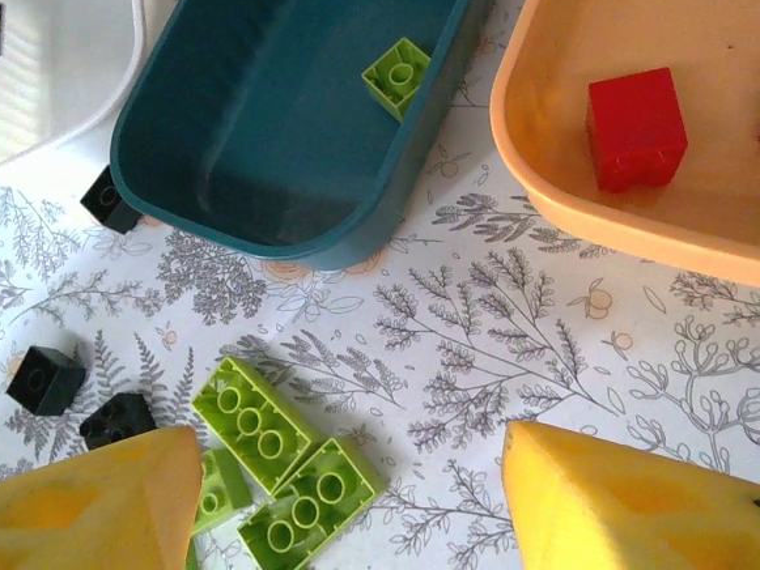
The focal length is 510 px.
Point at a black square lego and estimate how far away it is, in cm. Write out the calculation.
Position in the image: (46, 383)
Edges: (19, 367), (73, 397)
Span in pixels = sqrt((73 - 19)**2 + (397 - 367)**2) = 62 px
Physical span ~ 3.7 cm
Distance = focal length * physical span / span in pixels = 510 * 3.7 / 62 = 30.4 cm
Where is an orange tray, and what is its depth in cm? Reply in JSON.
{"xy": [612, 8], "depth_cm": 26.2}
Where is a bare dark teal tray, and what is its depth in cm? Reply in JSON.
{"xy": [255, 141], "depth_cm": 31.9}
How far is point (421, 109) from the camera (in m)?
0.215
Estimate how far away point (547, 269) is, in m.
0.241
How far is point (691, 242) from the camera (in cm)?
16.5
